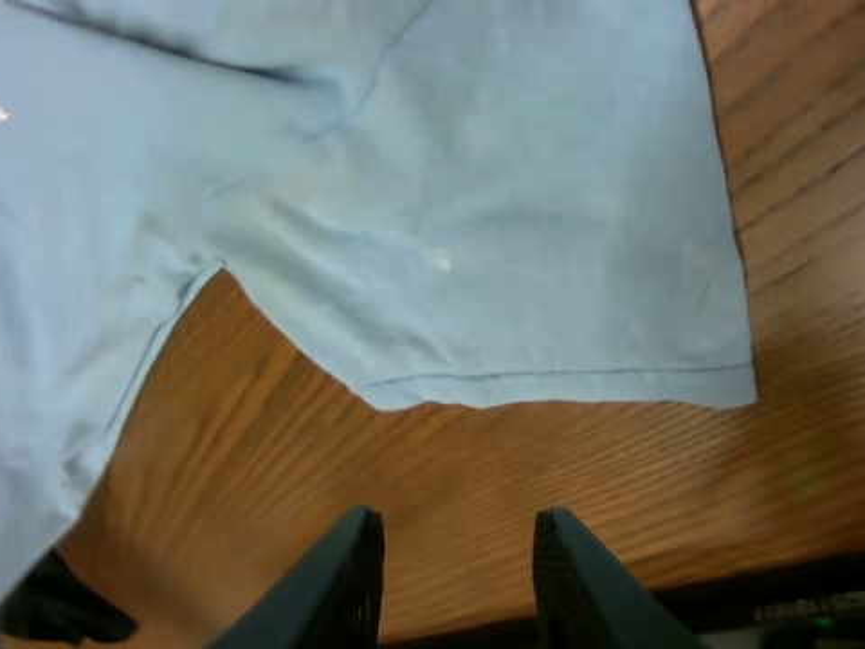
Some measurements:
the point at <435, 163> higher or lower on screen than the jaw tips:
higher
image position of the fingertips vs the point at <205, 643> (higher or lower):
higher
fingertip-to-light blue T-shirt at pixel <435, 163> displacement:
0.3 in left, 1.5 in up and 5.1 in forward
